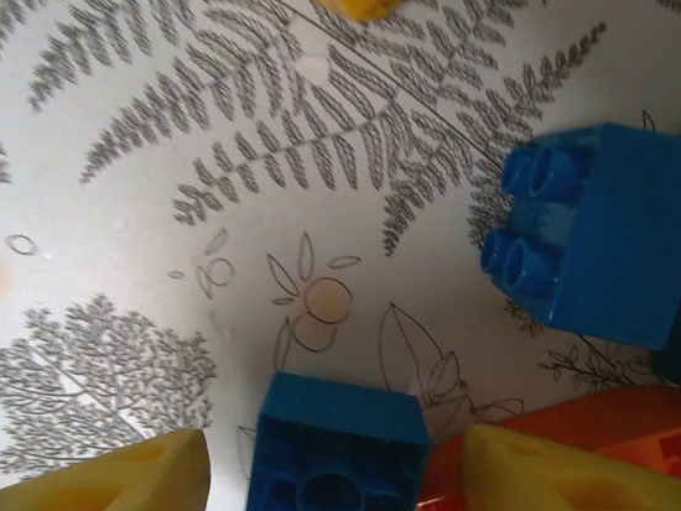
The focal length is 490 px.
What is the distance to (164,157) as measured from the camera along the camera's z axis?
102 millimetres

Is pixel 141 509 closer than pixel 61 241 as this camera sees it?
Yes

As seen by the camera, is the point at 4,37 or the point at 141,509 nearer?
the point at 141,509

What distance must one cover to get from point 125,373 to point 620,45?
0.416 feet

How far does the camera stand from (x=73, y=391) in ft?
0.366

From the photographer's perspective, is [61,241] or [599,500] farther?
[61,241]

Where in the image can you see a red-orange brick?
[573, 427]

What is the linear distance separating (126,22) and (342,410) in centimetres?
8.9

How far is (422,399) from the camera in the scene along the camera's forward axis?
110 mm

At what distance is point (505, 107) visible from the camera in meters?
0.099

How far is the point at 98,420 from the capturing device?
0.113 m

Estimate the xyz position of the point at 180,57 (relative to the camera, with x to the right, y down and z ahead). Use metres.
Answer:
(-0.033, -0.041, 0.099)

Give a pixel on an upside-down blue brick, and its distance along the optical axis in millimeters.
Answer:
(334, 458), 90 millimeters

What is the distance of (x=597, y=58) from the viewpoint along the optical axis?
0.097 metres

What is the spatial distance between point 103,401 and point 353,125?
0.086 metres

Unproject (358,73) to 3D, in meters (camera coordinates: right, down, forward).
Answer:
(0.004, -0.037, 0.099)

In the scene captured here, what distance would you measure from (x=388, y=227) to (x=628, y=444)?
62 mm

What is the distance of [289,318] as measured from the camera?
0.352 ft

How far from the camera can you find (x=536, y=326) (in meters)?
0.106
